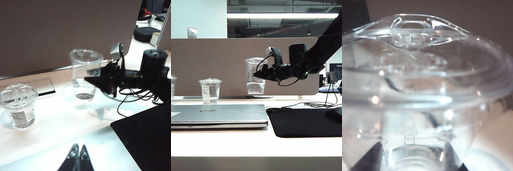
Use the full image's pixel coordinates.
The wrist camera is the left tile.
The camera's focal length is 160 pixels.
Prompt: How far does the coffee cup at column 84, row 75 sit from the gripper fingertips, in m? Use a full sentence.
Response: The Euclidean distance from the gripper fingertips to the coffee cup at column 84, row 75 is 0.366 m.

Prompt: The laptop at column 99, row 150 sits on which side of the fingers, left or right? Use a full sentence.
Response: Horizontally, the laptop at column 99, row 150 is offset from the gripper to the right.

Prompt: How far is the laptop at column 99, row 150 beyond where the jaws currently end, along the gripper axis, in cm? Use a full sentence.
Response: Depth-wise, along the approach, the laptop at column 99, row 150 lies in front of the fingers by 22.4 cm.

